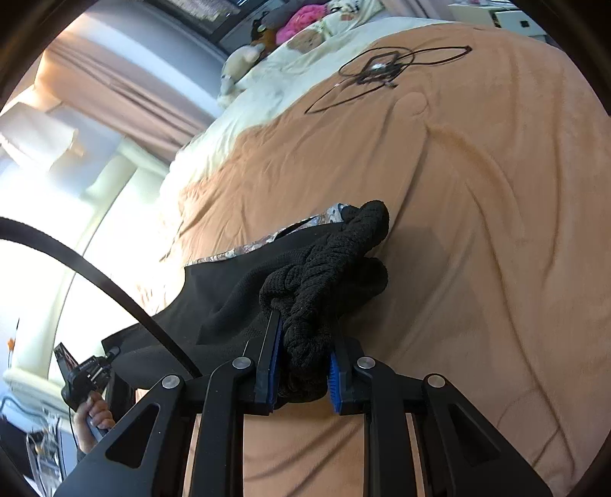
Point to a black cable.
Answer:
(386, 69)

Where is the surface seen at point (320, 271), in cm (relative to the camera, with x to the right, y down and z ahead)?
(0.9, 0.9, 11.2)

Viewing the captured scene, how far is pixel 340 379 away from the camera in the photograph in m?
0.07

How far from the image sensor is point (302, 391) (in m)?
0.09

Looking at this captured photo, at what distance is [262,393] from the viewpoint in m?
0.06

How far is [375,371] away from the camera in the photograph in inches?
2.62

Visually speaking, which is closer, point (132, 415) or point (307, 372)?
point (132, 415)

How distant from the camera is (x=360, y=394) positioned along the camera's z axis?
62mm

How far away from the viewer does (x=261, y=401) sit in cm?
5.9

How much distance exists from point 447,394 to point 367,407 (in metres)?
0.03

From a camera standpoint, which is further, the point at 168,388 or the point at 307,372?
the point at 307,372

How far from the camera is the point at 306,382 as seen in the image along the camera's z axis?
0.290 feet

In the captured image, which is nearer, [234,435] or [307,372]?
[234,435]

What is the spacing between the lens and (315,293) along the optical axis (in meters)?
0.10

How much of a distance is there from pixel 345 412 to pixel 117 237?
1.38 m

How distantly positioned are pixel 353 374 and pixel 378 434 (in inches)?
1.05

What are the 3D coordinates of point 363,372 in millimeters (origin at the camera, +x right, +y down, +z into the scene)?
(20, 38, 67)

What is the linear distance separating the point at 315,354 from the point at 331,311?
0.03 meters
